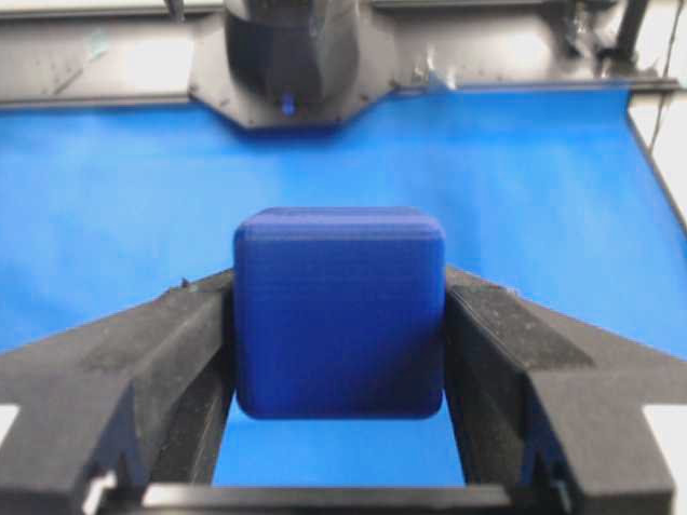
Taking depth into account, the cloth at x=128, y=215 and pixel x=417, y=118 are 26.6 cm apart.
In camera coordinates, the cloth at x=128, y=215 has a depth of 54.8 cm.
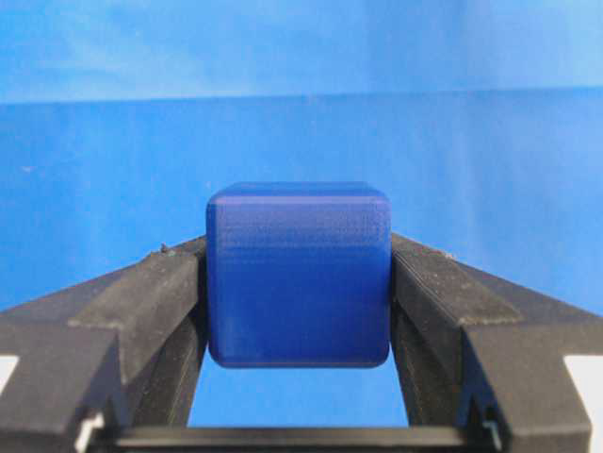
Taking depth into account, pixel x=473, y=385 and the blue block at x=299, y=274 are 5.2 cm apart.
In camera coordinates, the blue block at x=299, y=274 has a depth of 13.5 cm.
